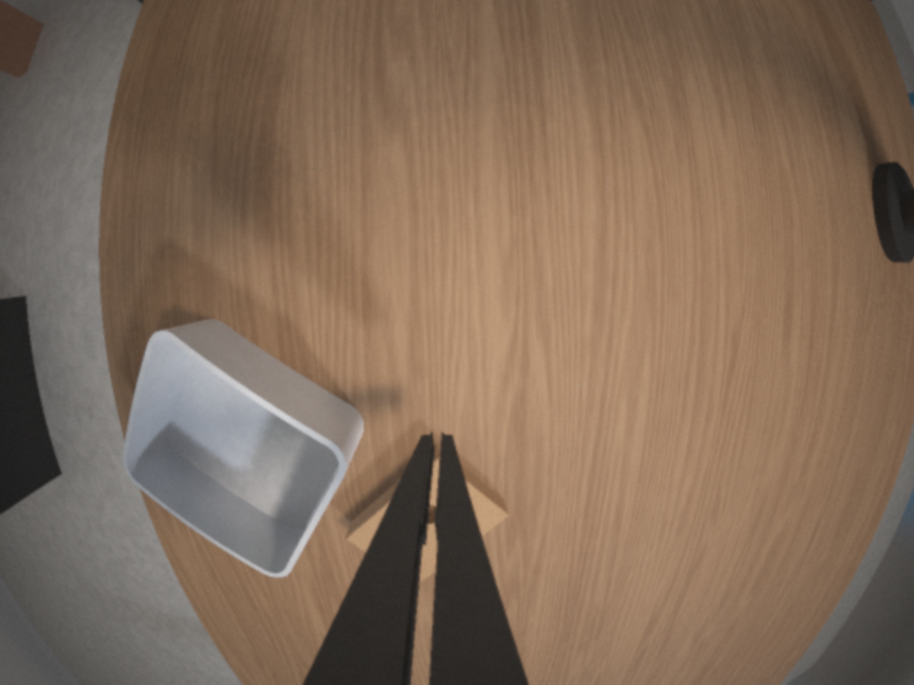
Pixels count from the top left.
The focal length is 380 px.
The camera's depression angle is 80 deg.
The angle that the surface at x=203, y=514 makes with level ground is 90 deg.
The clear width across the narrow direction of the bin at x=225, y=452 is 8 centimeters.
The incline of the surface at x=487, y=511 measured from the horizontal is 1 deg.
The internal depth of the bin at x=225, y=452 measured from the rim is 4 centimeters.
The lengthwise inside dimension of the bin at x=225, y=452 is 9 centimeters.
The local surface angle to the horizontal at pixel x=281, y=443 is 0 deg.
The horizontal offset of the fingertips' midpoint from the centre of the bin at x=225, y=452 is 9 centimeters.
